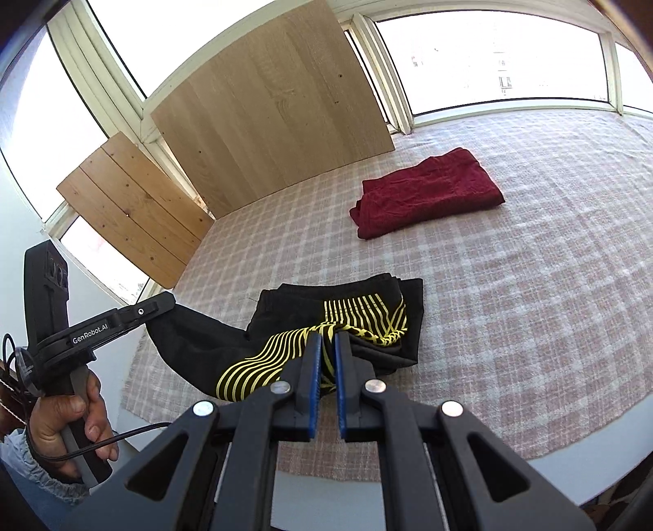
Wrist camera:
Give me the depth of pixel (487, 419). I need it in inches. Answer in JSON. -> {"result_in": 6.4}
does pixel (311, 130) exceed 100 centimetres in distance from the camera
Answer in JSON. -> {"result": false}
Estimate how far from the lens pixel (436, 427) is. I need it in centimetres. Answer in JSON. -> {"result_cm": 6.2}
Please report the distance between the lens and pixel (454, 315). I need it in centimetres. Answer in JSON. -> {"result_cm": 24.0}
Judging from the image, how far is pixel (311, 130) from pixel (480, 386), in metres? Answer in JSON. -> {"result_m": 0.571}
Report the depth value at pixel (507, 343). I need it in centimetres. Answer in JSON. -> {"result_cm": 19.4}
